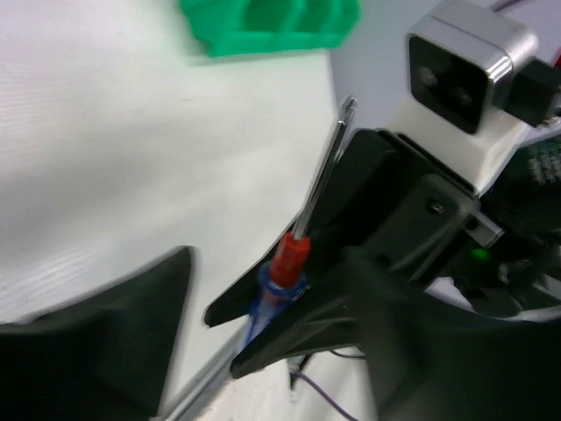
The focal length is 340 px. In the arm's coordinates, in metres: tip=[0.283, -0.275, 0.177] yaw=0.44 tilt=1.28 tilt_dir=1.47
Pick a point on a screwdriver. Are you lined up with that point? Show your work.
Screwdriver: at (285, 267)
Going straight down, the gripper lands at: (269, 253)
Offset right in the image ≈ 0.000 m
Offset up in the image ≈ -0.007 m
Image right, in the arm's axes = (cos(yaw), sin(yaw)) = (cos(0.44), sin(0.44)) = (0.905, 0.426)
Image up, in the arm's axes = (-sin(yaw), cos(yaw)) = (-0.426, 0.905)
Move = offset right × image right + offset up × image up = 0.000 × (0.905, 0.426) + (-0.007) × (-0.426, 0.905) = (0.003, -0.006) m
Target = tip + move = (0.283, -0.275) + (0.003, -0.006) = (0.286, -0.281) m
Length of the move = √(0.003² + (-0.006)²) = 0.007 m
Lined up (within 0.02 m)? 0.007 < 0.02, so yes
